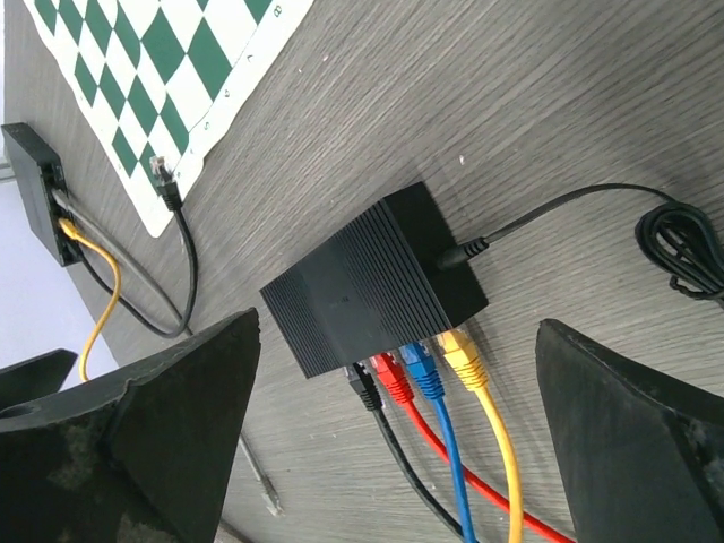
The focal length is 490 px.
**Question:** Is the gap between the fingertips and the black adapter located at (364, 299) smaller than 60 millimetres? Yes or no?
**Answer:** no

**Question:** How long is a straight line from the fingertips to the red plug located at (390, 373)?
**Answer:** 12.6 centimetres

